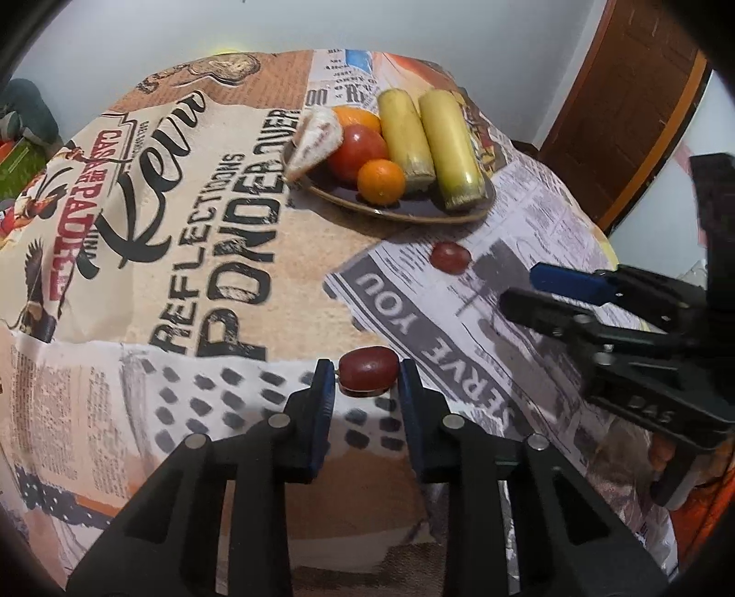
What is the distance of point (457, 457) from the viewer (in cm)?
6.6

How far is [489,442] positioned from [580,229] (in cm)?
32.0

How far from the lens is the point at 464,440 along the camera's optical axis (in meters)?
0.069

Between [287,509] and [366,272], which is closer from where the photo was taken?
[287,509]

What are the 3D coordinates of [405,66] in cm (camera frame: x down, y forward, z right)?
(-42.3, 38.9, 6.9)

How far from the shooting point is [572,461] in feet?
0.400

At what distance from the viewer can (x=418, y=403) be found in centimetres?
9.0

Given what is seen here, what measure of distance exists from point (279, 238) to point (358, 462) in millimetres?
140

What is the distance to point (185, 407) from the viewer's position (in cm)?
10.5

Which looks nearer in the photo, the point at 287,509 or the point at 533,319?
the point at 287,509

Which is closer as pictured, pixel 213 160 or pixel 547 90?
pixel 213 160

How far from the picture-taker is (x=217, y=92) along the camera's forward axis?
0.894 ft

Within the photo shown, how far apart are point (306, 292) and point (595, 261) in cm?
30.4

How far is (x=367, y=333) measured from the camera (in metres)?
0.150

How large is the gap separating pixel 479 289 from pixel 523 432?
0.099m

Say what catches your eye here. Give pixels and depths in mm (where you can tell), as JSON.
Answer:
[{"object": "red tomato", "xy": [356, 147], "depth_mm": 184}, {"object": "dark plate", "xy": [413, 211]}, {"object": "brown door", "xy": [633, 92]}]

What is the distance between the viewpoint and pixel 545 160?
5.501ft

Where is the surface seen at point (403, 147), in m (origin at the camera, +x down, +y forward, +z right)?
(-0.114, 0.196, 0.027)
